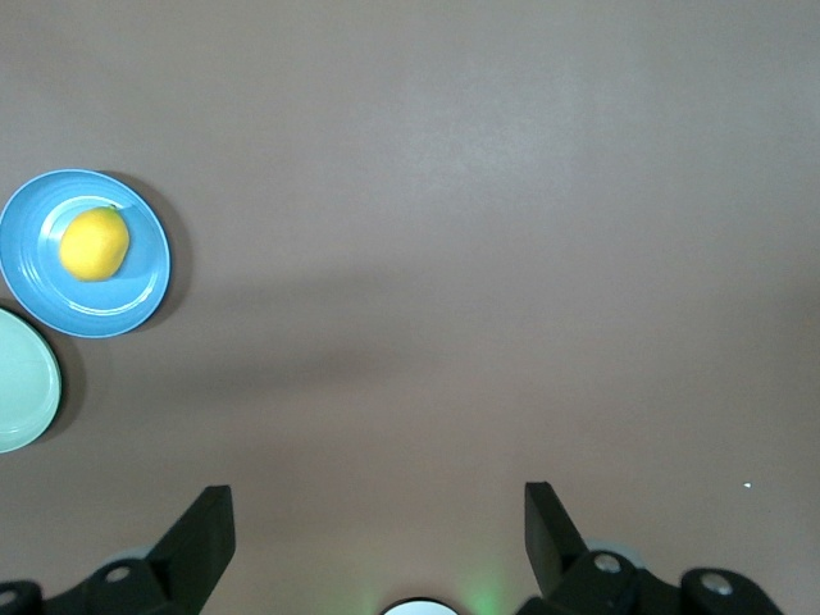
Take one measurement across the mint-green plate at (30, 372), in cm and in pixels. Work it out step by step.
Real size ≈ 14.9 cm
Opposite edges: (30, 327), (30, 442)
Apparent size = 442 - 327 = 115 px
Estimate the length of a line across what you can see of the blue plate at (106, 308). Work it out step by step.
Real size ≈ 19.7 cm
Opposite edges: (85, 171), (85, 336)
Apparent size = 336 - 171 = 165 px
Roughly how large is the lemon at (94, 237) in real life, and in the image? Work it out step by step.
Real size ≈ 7.8 cm
Opposite edges: (94, 209), (94, 279)
Apparent size = 279 - 209 = 70 px
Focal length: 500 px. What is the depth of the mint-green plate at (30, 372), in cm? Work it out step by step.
Distance from the camera = focal length * real size / apparent size = 500 * 14.9 / 115 = 64.8 cm
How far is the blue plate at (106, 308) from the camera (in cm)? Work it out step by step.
Distance from the camera = focal length * real size / apparent size = 500 * 19.7 / 165 = 59.7 cm
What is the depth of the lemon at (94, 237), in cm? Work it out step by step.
Distance from the camera = focal length * real size / apparent size = 500 * 7.8 / 70 = 55.7 cm
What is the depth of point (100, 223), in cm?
54.1
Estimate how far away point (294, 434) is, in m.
0.65
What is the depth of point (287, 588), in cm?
69.5
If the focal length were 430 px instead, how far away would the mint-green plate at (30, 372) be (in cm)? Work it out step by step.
Distance from the camera = focal length * real size / apparent size = 430 * 14.9 / 115 = 55.7 cm
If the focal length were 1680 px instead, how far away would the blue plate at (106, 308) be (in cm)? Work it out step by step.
Distance from the camera = focal length * real size / apparent size = 1680 * 19.7 / 165 = 200.6 cm
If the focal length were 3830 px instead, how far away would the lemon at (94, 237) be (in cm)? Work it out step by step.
Distance from the camera = focal length * real size / apparent size = 3830 * 7.8 / 70 = 426.8 cm
